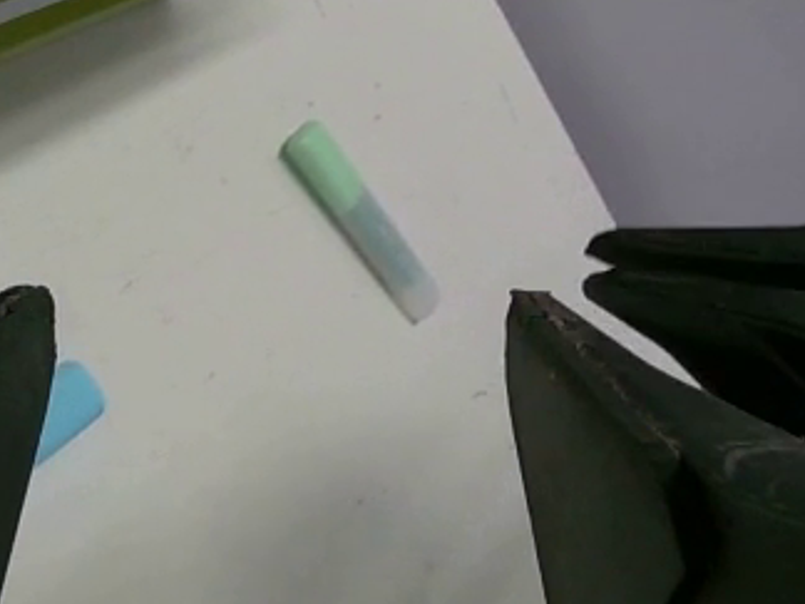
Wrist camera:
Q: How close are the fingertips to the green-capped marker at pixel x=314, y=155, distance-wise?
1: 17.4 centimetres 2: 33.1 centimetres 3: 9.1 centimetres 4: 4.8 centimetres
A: 2
